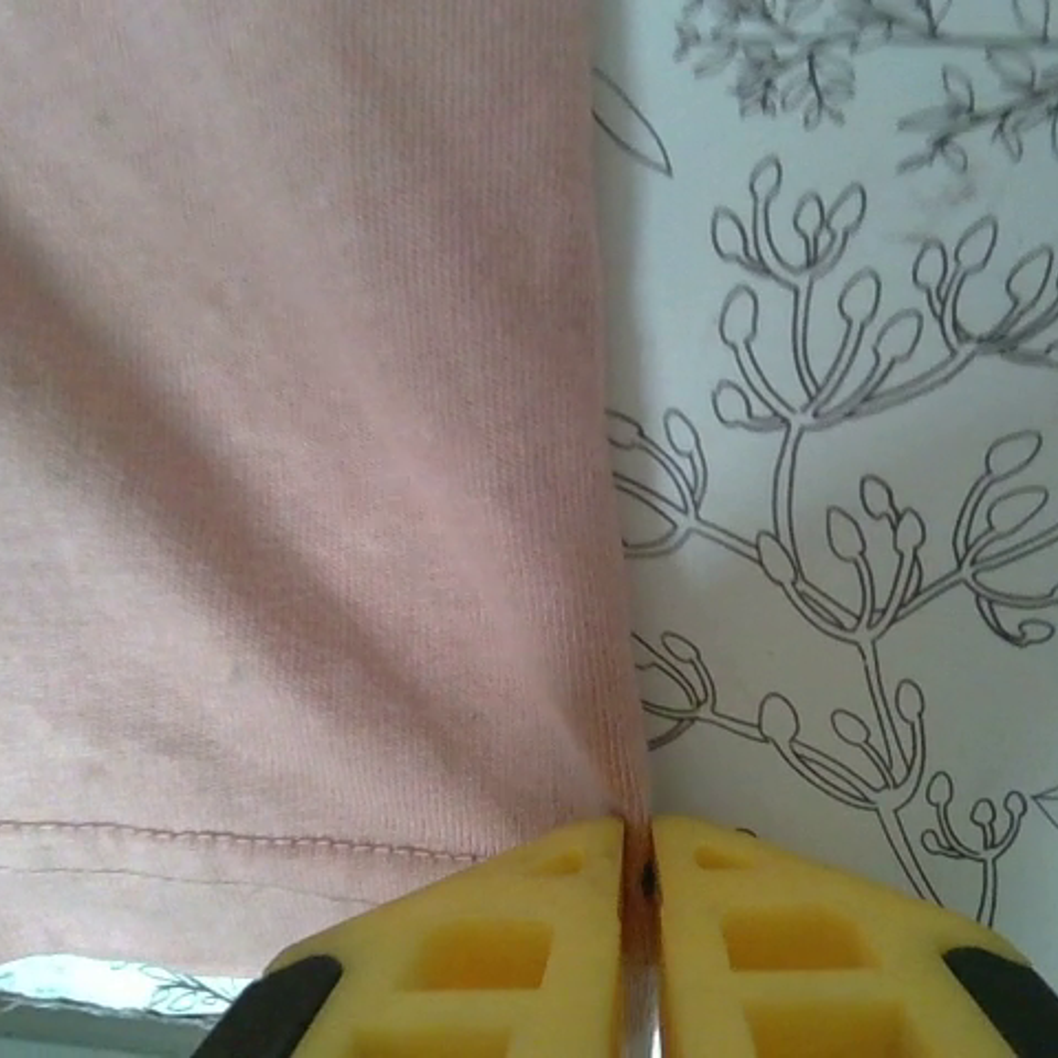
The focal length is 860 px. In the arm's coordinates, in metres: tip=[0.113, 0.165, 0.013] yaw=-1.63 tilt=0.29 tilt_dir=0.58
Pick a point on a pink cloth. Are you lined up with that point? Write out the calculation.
Pink cloth: at (272, 589)
Going straight down, the gripper lands at: (644, 837)
Offset right in the picture ≈ -0.043 m
Offset up in the picture ≈ 0.029 m
Picture right, in the arm's axes = (cos(yaw), sin(yaw)) = (cos(-1.63), sin(-1.63)) = (-0.059, -0.998)
Picture up, in the arm's axes = (-sin(yaw), cos(yaw)) = (0.998, -0.059)
Move = offset right × picture right + offset up × picture up = -0.043 × (-0.059, -0.998) + 0.029 × (0.998, -0.059) = (0.031, 0.041) m
New position = tip + move = (0.113, 0.165) + (0.031, 0.041) = (0.144, 0.206) m
Distance to move = √(0.031² + 0.041²) = 0.051 m
Lined up (within 0.02 m)? 0.051 ≥ 0.02, so no
